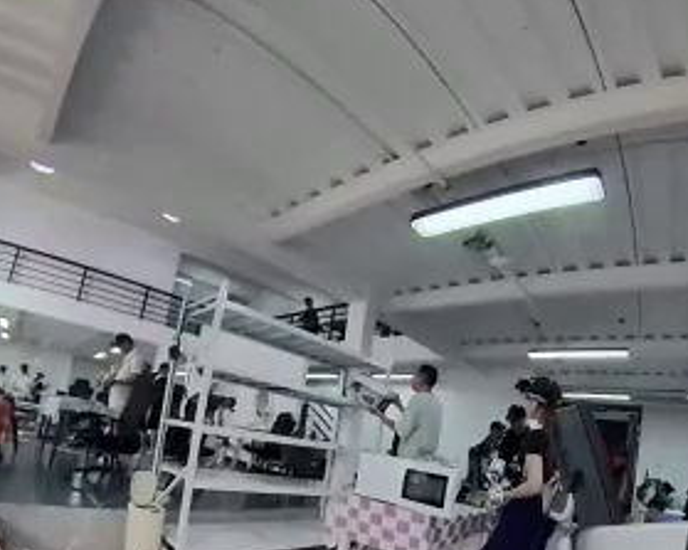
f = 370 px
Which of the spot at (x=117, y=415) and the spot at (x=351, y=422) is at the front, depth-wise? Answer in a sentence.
Weighing the spot at (x=117, y=415) against the spot at (x=351, y=422) for camera distance, the nearer is the spot at (x=117, y=415).
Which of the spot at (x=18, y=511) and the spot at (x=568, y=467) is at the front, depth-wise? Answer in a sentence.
Weighing the spot at (x=18, y=511) against the spot at (x=568, y=467) for camera distance, the nearer is the spot at (x=568, y=467).
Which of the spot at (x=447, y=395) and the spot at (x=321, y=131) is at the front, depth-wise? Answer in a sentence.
Weighing the spot at (x=447, y=395) against the spot at (x=321, y=131) for camera distance, the nearer is the spot at (x=321, y=131).
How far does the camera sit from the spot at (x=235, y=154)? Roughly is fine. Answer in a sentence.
The z-distance from the camera to the spot at (x=235, y=154) is 2.7 meters.
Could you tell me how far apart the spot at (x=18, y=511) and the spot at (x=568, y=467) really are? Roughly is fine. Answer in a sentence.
The distance separating the spot at (x=18, y=511) and the spot at (x=568, y=467) is roughly 2.8 meters.
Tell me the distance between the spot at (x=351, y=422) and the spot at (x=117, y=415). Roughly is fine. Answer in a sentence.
From the spot at (x=351, y=422) to the spot at (x=117, y=415) it is 2.5 meters.
